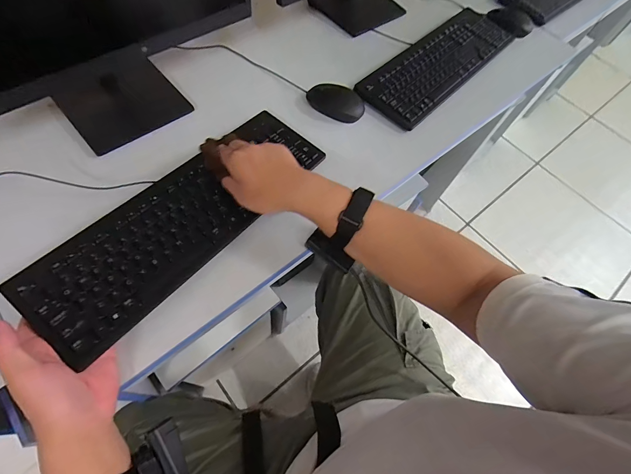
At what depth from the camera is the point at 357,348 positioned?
56.5cm

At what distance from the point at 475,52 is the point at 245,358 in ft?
3.486

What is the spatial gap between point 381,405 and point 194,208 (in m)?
0.368

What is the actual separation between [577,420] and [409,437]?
155mm

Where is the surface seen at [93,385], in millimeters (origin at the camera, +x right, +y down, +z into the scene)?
(-228, 153, 309)

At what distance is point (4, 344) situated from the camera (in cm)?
26.5

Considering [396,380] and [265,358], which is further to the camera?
[265,358]

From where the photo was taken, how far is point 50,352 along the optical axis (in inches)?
12.05

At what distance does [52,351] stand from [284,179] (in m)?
0.304

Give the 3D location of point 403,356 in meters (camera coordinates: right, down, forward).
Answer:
(0.152, 0.209, 0.542)

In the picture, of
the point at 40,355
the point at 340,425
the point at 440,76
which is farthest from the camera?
the point at 440,76

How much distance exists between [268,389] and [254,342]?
0.525ft

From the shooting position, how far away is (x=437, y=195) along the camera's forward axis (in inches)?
58.57

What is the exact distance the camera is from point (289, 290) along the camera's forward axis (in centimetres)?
118.1

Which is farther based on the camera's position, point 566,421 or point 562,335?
point 562,335

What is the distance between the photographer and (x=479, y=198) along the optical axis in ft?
5.476

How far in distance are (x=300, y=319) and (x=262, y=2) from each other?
3.027ft

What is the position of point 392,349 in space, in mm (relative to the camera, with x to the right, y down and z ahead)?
(136, 200, 552)

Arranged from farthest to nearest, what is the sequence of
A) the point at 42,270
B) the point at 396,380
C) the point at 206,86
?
the point at 206,86
the point at 396,380
the point at 42,270

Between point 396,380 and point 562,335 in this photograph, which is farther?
point 396,380

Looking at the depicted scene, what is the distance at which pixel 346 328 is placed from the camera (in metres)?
0.604

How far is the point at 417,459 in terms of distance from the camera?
27.8 centimetres

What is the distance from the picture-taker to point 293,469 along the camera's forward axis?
39.8 centimetres
